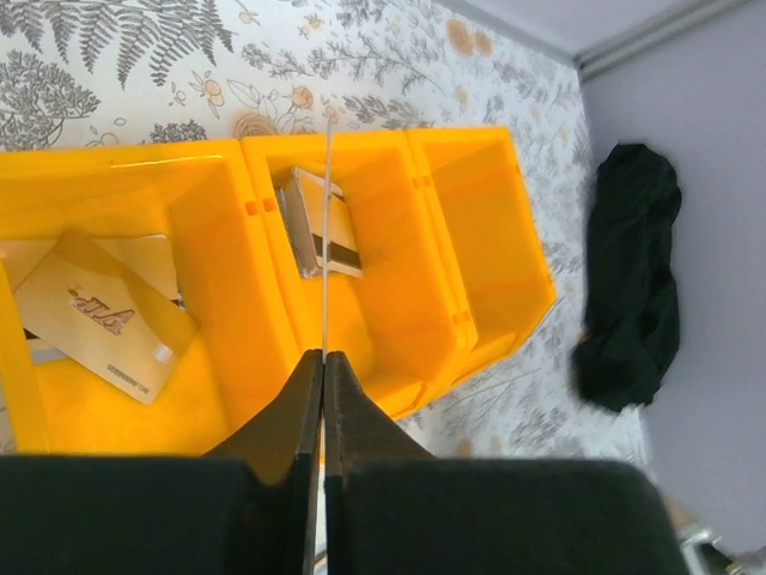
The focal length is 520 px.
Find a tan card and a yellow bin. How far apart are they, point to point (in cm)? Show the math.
Tan card: pixel (99, 314), depth: about 25.9 cm
Yellow bin: pixel (170, 188), depth: about 25.4 cm
Difference across the image: about 7.3 cm
Depth difference = 25.9 - 25.4 = 0.5 cm
Total distance = sqrt(difference across the image^2 + depth difference^2) = sqrt(7.3^2 + 0.5^2) = 7.3 cm
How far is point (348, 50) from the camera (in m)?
0.414
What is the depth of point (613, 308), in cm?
57.0
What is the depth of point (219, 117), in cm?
33.0
